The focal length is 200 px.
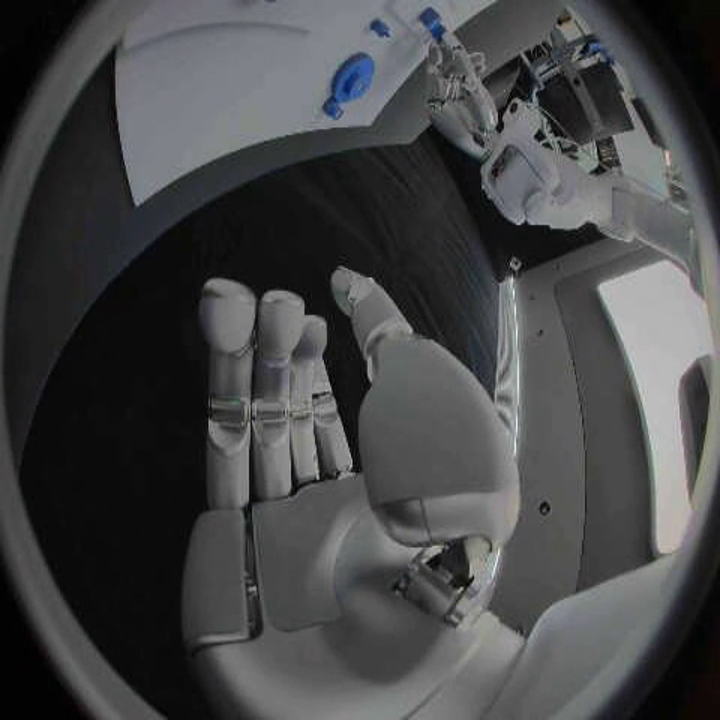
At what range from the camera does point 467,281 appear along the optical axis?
1630 mm

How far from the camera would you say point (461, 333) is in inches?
54.86

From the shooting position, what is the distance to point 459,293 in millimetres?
1468

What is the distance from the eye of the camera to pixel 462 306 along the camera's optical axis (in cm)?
147.1

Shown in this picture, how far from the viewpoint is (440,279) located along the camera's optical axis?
1267 millimetres

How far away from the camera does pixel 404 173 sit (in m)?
1.181

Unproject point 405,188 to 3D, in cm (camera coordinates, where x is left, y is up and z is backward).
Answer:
(-34.5, 92.7, -115.5)

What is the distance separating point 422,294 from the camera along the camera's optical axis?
1.094m

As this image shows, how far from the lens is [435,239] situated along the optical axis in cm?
131.4

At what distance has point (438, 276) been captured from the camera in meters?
1.257

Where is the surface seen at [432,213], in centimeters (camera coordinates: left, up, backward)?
(-60.8, 91.0, -135.3)

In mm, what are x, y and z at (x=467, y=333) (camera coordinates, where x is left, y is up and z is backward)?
(-904, 166, -1473)
